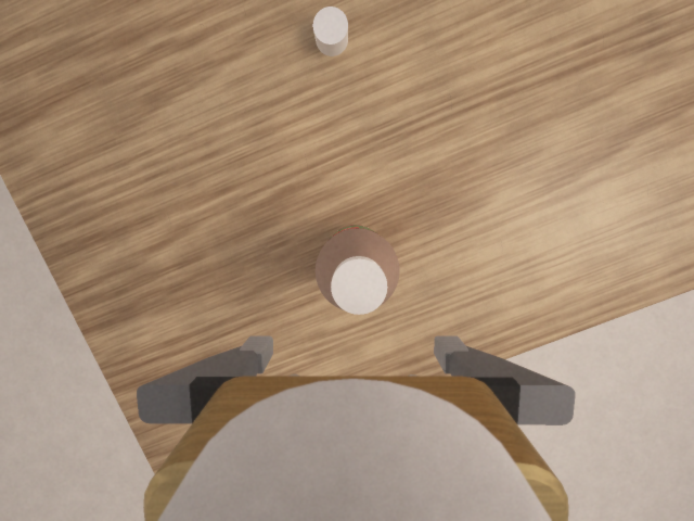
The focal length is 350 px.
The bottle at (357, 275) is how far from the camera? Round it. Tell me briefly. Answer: Estimated at 7 inches.
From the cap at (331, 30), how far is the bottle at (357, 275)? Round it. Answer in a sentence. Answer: They're about 10 inches apart.
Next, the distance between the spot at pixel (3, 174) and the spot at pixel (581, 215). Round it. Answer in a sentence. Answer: I'd say 23 inches.
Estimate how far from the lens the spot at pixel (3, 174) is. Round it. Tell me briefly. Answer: Estimated at 14 inches.
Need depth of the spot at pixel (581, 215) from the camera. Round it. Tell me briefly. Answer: About 14 inches from the camera.
